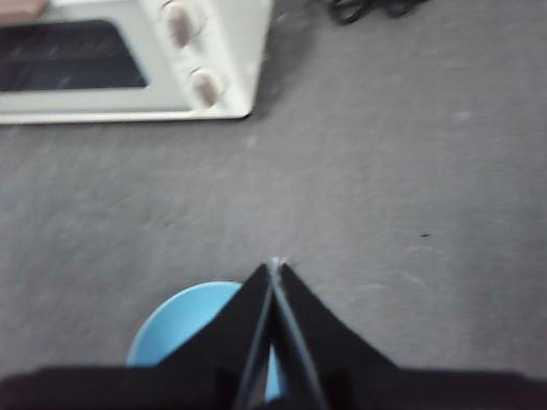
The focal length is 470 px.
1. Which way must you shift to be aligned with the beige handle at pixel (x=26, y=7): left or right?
left
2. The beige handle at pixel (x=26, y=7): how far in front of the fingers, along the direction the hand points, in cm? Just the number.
32.1
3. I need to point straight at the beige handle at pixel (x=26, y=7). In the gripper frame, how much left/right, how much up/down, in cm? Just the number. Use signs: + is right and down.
(-21.2, -6.4)
